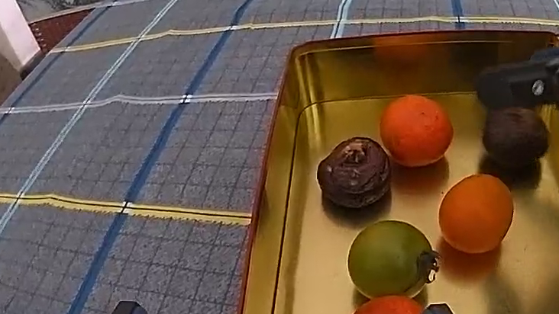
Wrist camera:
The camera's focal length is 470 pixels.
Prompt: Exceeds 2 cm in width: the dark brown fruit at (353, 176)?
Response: yes

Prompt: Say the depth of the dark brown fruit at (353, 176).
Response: around 23.4 cm

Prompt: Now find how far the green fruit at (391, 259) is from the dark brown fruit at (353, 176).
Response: around 6.0 cm

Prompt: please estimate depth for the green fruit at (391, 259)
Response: around 18.5 cm

